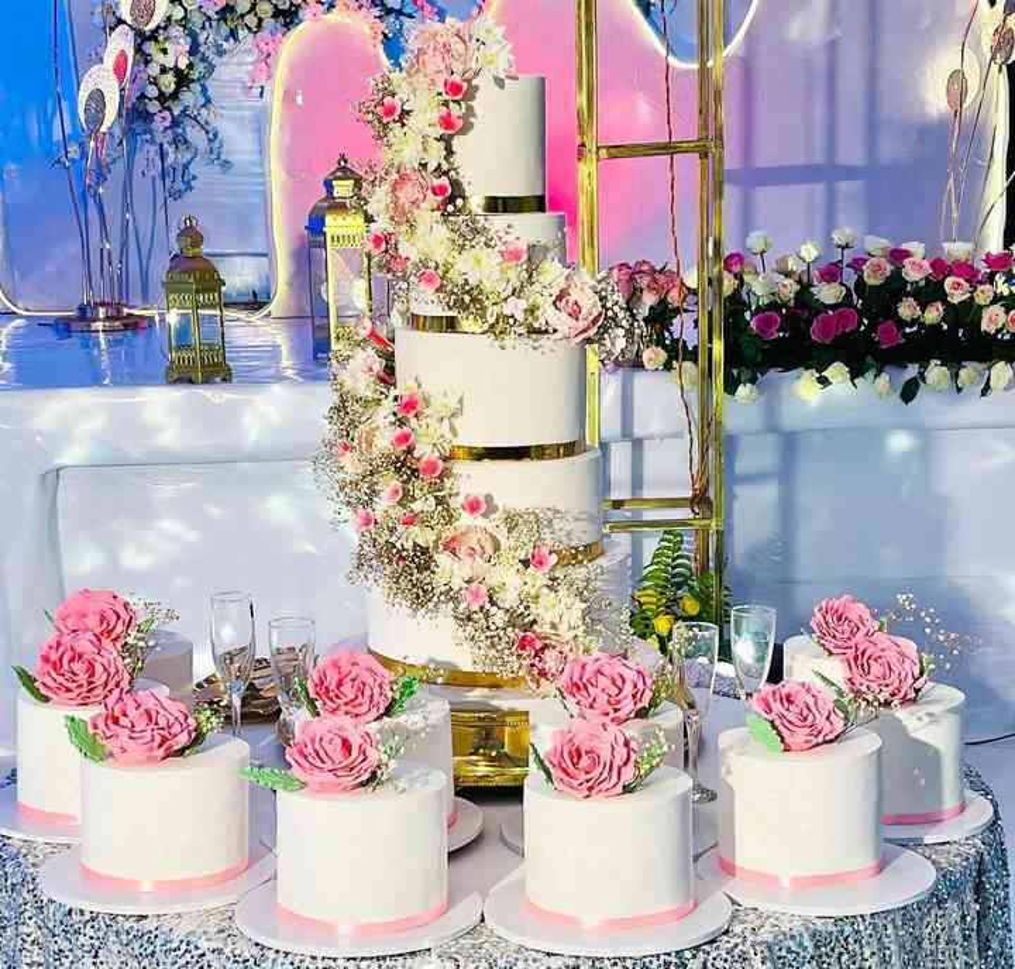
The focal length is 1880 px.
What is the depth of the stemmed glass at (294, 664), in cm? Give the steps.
Edge pixels: (291, 615), (291, 725)
Real size ≈ 13.8 cm
Size in pixels = 725 - 615 = 110 px
Depth = focal length * real size / size in pixels = 1880 * 13.8 / 110 = 235.9 cm
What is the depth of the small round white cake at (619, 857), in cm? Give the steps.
Edge pixels: (522, 850), (693, 850)
Real size ≈ 18.4 cm
Size in pixels = 693 - 522 = 171 px
Depth = focal length * real size / size in pixels = 1880 * 18.4 / 171 = 202.3 cm
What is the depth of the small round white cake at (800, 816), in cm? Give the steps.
Edge pixels: (718, 806), (880, 806)
Real size ≈ 18.5 cm
Size in pixels = 880 - 718 = 162 px
Depth = focal length * real size / size in pixels = 1880 * 18.5 / 162 = 214.7 cm
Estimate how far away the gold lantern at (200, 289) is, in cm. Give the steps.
Edge pixels: (193, 216), (198, 384)
Real size ≈ 39.8 cm
Size in pixels = sqrt((198 - 193)^2 + (384 - 216)^2) = 168 px
Depth = focal length * real size / size in pixels = 1880 * 39.8 / 168 = 445.4 cm
